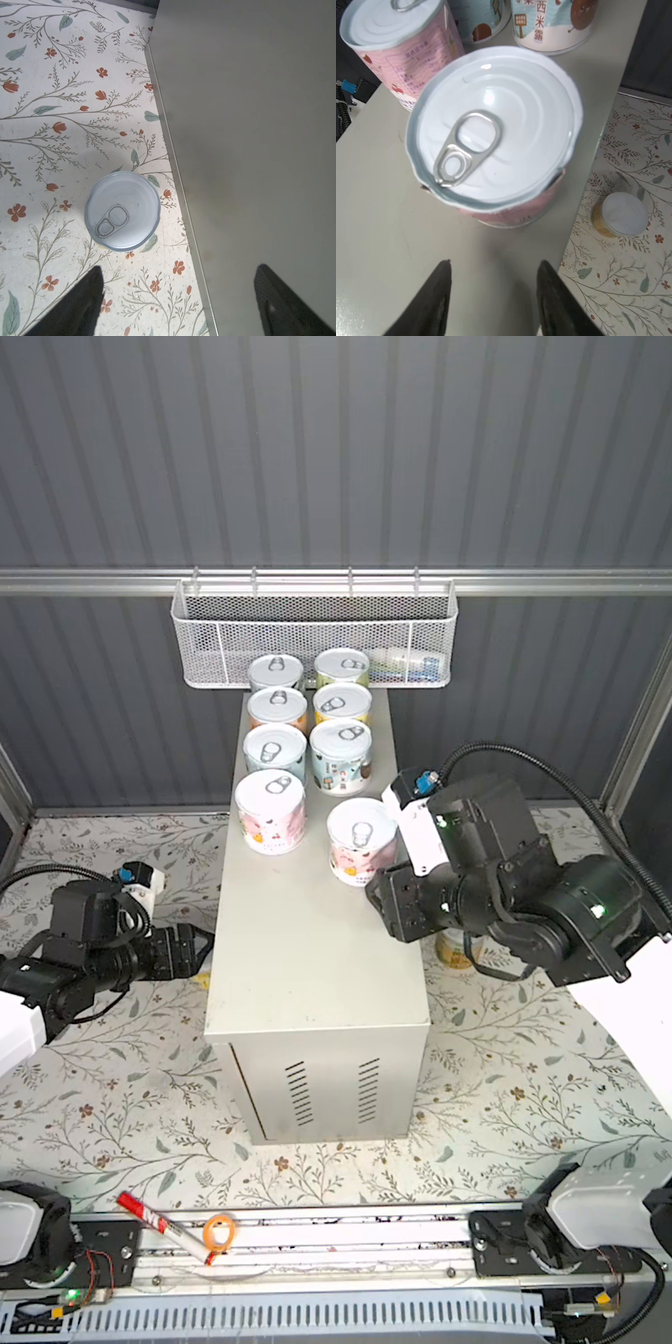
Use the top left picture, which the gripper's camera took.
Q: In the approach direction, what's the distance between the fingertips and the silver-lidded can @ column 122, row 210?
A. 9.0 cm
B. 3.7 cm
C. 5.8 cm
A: A.
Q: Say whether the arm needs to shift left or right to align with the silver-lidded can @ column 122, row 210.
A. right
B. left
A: B.
